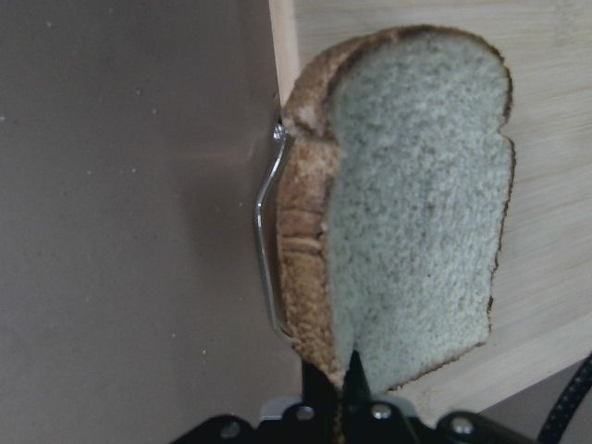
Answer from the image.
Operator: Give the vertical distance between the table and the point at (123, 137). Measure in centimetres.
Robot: It's 0.0 cm up.
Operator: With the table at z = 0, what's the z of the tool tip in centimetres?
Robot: The tips are 3.0 cm up.
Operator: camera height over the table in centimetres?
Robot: It's 14.8 cm up.
